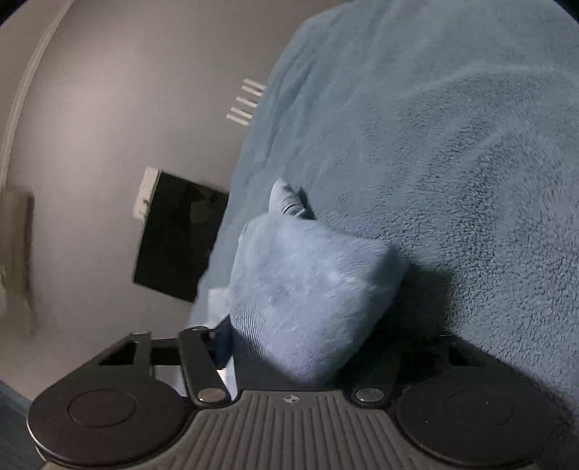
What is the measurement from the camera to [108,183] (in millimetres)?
1624

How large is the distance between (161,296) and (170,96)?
4.941 ft

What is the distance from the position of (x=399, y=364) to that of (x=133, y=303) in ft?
7.736

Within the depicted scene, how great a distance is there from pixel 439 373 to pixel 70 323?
3.004 m

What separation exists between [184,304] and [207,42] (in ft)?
6.485

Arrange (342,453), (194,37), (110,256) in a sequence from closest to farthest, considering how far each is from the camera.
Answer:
1. (342,453)
2. (194,37)
3. (110,256)

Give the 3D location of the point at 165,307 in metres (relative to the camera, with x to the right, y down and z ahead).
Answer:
(-1.032, 0.425, 2.007)

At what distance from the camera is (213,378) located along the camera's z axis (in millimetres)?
66

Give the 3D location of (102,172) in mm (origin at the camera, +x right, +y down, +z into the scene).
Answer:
(-1417, -611, 1589)

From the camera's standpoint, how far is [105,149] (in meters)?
1.532

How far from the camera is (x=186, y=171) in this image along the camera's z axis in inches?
66.02

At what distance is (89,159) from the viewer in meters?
1.533

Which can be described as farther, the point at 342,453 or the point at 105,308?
the point at 105,308

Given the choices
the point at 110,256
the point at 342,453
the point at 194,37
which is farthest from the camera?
the point at 110,256

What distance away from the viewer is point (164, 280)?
183.2 centimetres

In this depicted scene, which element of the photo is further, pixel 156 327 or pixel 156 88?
pixel 156 327

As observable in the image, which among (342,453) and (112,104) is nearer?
(342,453)

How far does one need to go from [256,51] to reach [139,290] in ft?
6.496

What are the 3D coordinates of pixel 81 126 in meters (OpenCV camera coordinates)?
(-1.626, -0.985, 1.427)

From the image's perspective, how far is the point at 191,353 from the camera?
0.079m

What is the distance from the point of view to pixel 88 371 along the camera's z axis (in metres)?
0.056

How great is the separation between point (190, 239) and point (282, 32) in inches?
62.23

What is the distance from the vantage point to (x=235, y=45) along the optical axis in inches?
54.86
